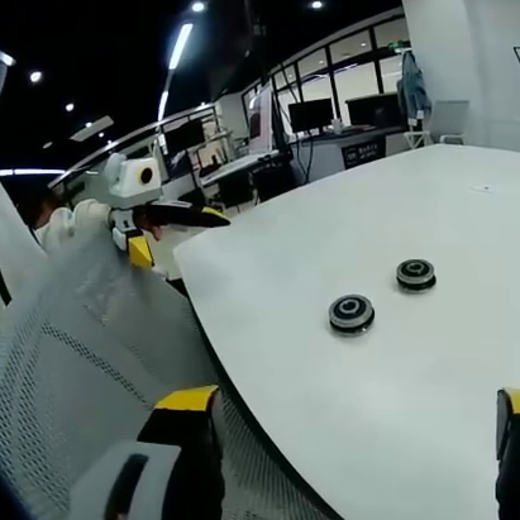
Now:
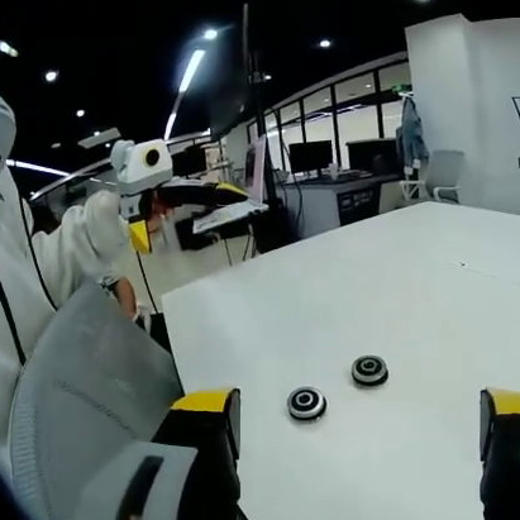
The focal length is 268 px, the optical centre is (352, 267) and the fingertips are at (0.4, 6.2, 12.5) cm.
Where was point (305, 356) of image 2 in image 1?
[339, 273]
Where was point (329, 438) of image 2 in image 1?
[376, 352]
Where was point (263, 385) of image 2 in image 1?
[297, 303]
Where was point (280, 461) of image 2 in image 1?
[326, 381]
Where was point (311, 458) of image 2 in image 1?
[357, 377]
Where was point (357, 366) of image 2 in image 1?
[402, 269]
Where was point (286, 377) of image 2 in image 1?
[323, 293]
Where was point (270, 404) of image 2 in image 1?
[309, 318]
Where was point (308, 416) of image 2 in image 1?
[354, 326]
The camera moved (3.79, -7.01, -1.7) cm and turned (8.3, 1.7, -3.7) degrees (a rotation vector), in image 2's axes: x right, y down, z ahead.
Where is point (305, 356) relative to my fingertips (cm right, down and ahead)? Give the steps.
In image 1: (339, 273)
Lens distortion: too large to triangulate
Estimated depth ≈ 35.8 cm
Right of the camera ≈ -6.7 cm
Down from the camera ≈ 12.5 cm
From the fingertips = (right, down, depth) - fingertips = (-6.7, 12.5, 35.8) - (0.4, 6.2, 12.5) = (-7.1, 6.3, 23.3) cm
Is that point where the fingertips would close? no
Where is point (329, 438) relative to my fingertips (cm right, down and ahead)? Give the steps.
In image 1: (376, 352)
Lens distortion: too large to triangulate
Estimated depth ≈ 23.5 cm
Right of the camera ≈ -2.4 cm
Down from the camera ≈ 17.6 cm
From the fingertips = (right, down, depth) - fingertips = (-2.4, 17.6, 23.5) - (0.4, 6.2, 12.5) = (-2.8, 11.4, 11.0) cm
Is that point where the fingertips would close? no
